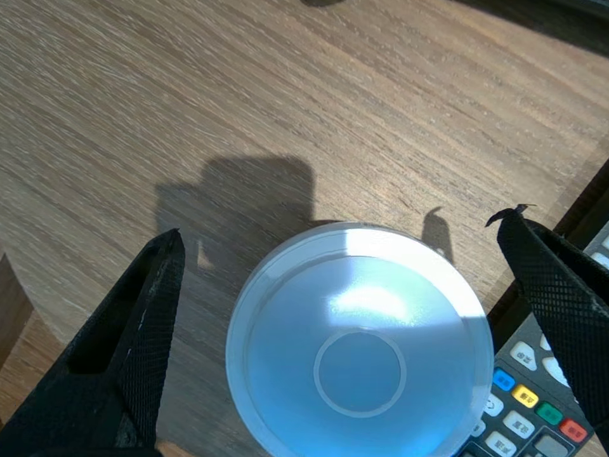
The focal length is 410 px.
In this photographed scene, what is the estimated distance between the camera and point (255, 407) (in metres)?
0.13

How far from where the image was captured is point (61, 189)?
0.552 feet

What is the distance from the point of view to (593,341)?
0.08m

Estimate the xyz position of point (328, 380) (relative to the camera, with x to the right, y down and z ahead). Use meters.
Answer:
(0.007, 0.046, 0.122)

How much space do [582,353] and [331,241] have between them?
6.6 centimetres

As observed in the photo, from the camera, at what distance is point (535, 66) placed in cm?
16.7

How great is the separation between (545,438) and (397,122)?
0.451 ft

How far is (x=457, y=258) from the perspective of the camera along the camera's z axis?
0.561 feet

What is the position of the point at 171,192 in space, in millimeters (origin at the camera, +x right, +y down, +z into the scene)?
(-57, -15, 168)

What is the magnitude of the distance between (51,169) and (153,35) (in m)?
0.07

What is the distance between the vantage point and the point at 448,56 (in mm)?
166

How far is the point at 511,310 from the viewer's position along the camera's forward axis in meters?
0.17

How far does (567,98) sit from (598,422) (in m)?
0.14

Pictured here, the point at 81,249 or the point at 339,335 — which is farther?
the point at 81,249

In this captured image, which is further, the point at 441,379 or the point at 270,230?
the point at 270,230

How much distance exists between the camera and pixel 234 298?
175 millimetres

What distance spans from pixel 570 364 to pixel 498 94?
118 mm

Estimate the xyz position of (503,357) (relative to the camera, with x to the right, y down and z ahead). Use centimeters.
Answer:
(7.7, 5.1, 16.4)

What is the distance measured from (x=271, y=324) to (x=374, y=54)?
0.11m

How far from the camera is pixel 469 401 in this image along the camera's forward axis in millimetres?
125
